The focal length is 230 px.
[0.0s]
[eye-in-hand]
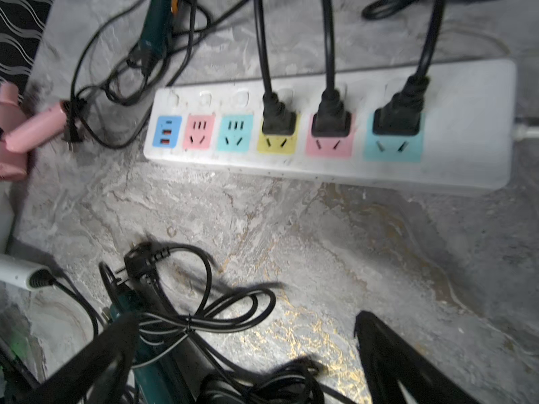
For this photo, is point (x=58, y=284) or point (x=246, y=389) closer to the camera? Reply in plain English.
Point (x=246, y=389) sits closer.
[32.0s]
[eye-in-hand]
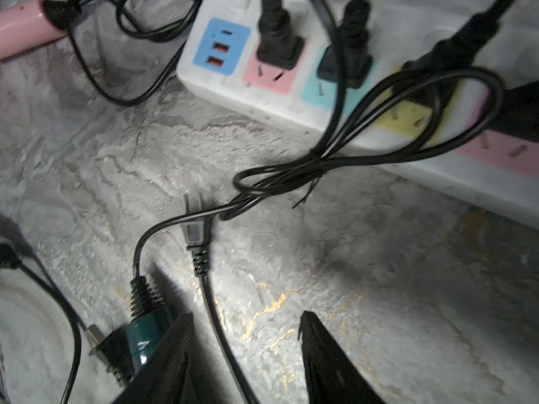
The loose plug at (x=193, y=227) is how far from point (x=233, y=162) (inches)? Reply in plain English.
Just about 2in.
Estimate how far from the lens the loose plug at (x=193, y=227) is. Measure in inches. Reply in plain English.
Roughly 7in from the viewpoint.
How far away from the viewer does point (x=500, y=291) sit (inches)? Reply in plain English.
Roughly 6in from the viewpoint.
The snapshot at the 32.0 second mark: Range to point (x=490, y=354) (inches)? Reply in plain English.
Somewhere near 6in.
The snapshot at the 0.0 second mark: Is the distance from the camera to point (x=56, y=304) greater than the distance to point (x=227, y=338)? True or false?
True.
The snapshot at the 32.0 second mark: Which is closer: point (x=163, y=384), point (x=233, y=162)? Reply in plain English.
Point (x=163, y=384) is nearer.
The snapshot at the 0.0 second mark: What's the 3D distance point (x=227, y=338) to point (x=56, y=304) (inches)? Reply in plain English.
roughly 11in
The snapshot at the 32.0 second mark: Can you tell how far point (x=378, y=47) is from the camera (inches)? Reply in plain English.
The depth is 5in.
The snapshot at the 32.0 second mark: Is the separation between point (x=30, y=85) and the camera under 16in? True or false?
True.
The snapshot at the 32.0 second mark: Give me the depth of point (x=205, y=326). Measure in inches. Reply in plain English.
Estimated at 7in.
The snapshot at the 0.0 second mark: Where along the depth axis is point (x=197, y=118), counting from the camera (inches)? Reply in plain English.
That's 9in.
